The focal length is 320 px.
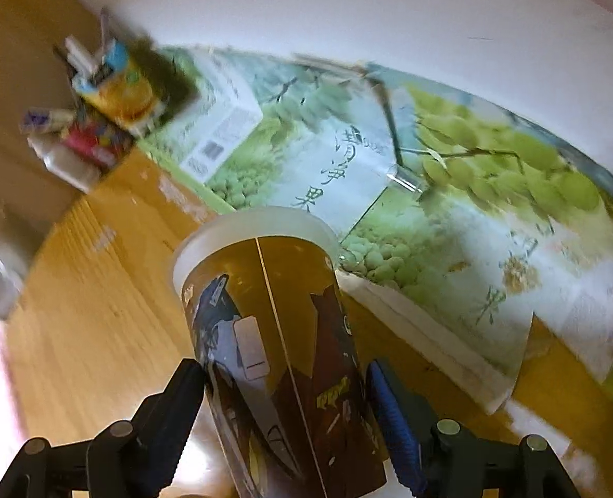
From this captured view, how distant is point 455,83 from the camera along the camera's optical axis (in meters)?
0.121

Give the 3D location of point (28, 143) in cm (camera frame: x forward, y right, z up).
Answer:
(31.7, -39.3, 16.7)

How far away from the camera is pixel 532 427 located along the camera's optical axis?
13.8 centimetres

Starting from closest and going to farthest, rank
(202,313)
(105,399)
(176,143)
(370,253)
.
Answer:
(202,313), (370,253), (105,399), (176,143)

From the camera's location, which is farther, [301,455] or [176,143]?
[176,143]

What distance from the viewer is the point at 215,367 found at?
0.098 metres

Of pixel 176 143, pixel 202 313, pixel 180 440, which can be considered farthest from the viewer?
pixel 176 143

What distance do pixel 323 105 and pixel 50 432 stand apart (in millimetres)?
488

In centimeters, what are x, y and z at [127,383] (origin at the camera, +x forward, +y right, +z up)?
(25.0, -16.9, -12.4)

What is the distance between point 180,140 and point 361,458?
372 mm

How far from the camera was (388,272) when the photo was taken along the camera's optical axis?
0.208m

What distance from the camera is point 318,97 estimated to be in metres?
0.215

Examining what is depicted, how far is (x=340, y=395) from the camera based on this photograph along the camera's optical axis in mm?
94

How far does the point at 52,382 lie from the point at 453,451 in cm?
45.1

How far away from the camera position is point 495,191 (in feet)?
0.542

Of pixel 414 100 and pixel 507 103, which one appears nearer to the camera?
pixel 507 103

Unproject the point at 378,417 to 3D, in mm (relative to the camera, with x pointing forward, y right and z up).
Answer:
(91, 24, -53)

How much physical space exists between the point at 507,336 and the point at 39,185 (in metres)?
0.589

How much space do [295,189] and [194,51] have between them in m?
0.181

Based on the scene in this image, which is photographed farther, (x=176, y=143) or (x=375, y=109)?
(x=176, y=143)

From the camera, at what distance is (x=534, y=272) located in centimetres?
17.1

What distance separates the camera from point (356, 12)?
0.120m

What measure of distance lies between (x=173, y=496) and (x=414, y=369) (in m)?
0.220
